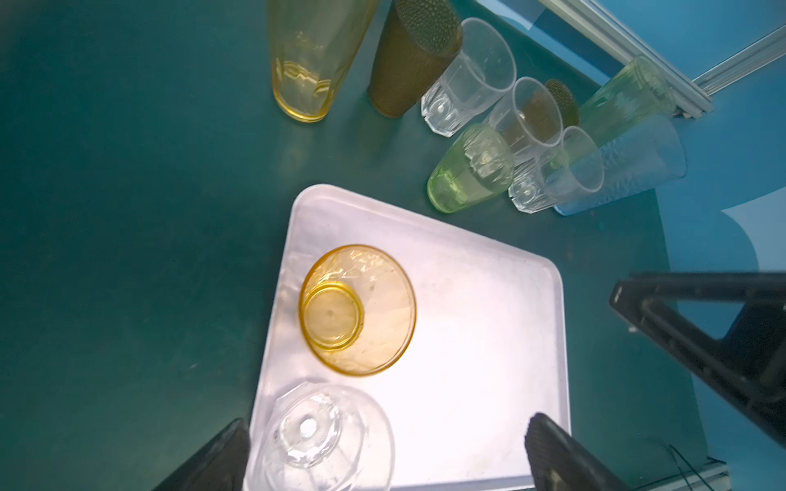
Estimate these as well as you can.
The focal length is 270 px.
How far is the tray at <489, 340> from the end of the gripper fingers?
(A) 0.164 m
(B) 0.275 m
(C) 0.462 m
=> B
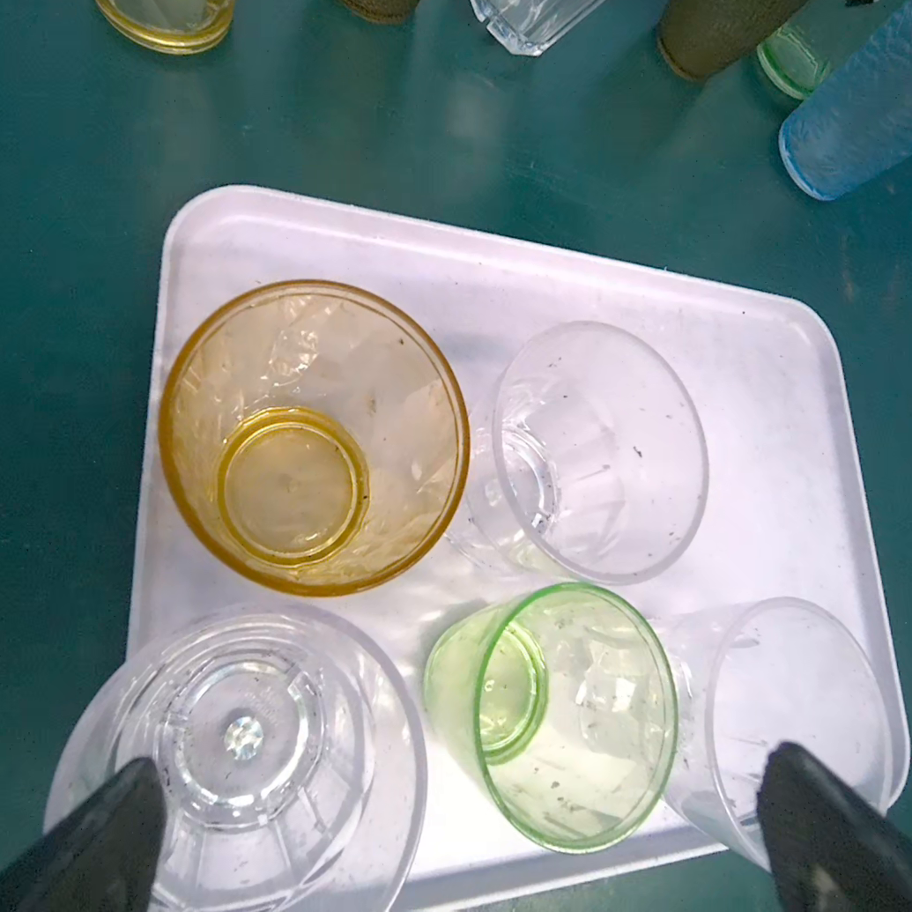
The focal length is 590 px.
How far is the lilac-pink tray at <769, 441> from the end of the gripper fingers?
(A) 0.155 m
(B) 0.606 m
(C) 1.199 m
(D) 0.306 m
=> D
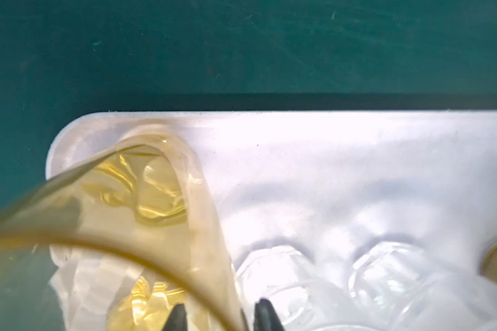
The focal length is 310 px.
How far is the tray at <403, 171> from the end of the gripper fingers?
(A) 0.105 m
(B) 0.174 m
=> B
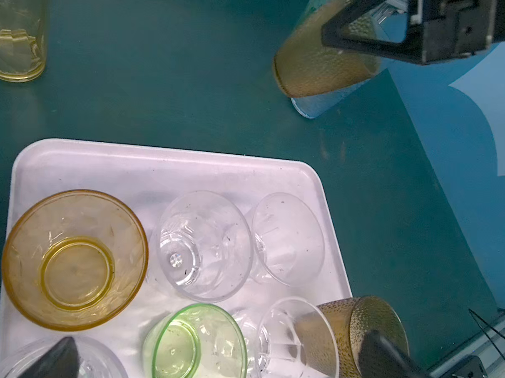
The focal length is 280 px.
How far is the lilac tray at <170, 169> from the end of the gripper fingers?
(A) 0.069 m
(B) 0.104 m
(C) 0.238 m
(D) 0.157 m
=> C
